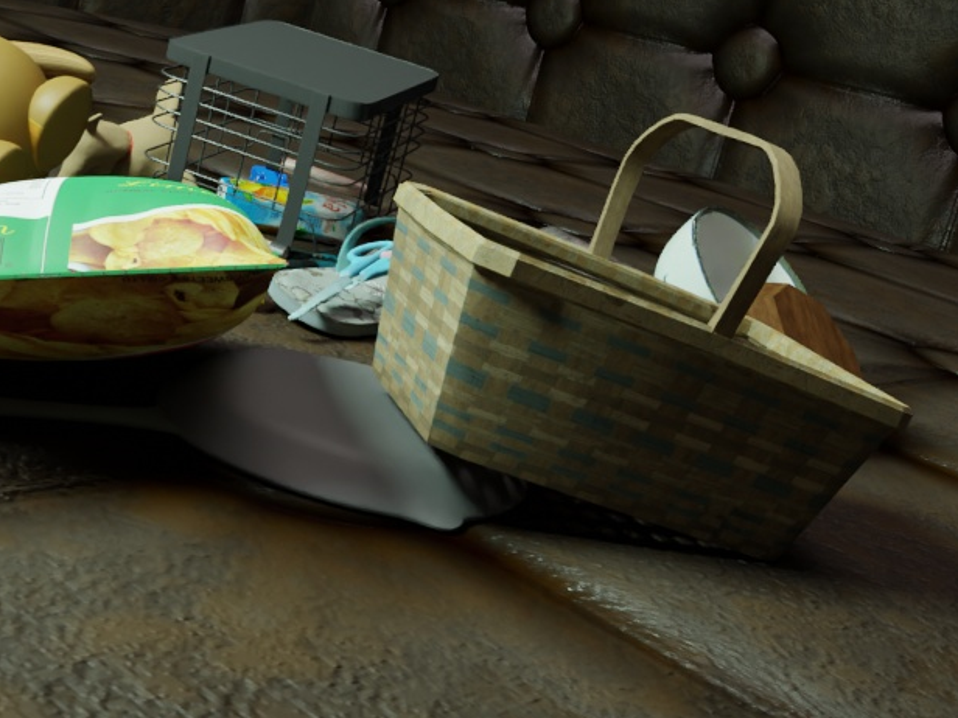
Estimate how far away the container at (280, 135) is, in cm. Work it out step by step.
Endpoints: (174, 131), (421, 131)
True size ≈ 19.5 cm
Size in pixels = 421 − 174 = 247 px
Focal length ≈ 1430 px
Depth = focal length × true size / size in pixels = 1430 × 19.5 / 247 = 112.9 cm
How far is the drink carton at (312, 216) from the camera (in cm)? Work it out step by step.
Endpoints: (216, 190), (361, 218)
True size ≈ 12.8 cm
Size in pixels = √((361 − 216)² + (218 − 190)²) = 148 px
Depth = focal length × true size / size in pixels = 1430 × 12.8 / 148 = 123.7 cm
